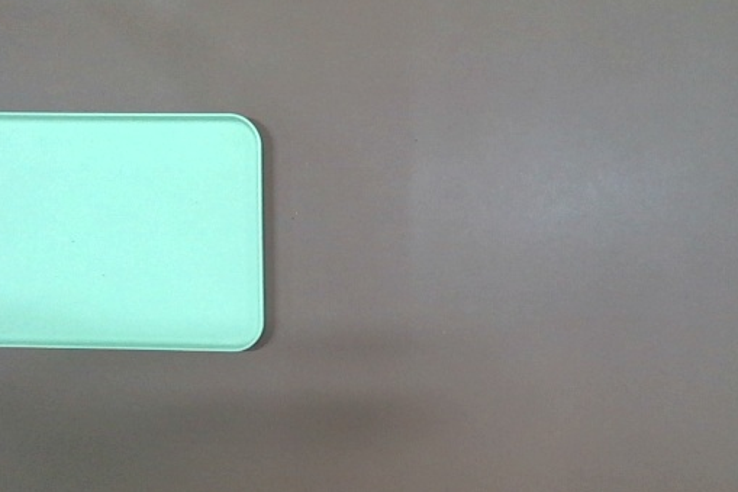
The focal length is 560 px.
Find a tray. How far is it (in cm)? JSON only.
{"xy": [119, 221], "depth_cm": 63.7}
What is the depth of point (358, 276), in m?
0.638
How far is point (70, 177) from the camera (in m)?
0.632
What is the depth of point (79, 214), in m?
0.636
